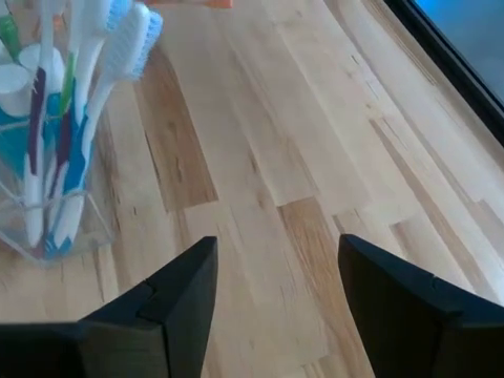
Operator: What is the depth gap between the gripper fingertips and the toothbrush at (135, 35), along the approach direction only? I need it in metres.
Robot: 0.042 metres.
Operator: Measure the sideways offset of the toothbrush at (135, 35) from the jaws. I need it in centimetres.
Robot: Left by 5.4 centimetres.
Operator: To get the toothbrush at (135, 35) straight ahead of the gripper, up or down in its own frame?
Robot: Up.
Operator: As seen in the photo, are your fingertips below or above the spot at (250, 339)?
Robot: Above.
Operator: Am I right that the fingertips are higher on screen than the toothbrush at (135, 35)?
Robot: No.
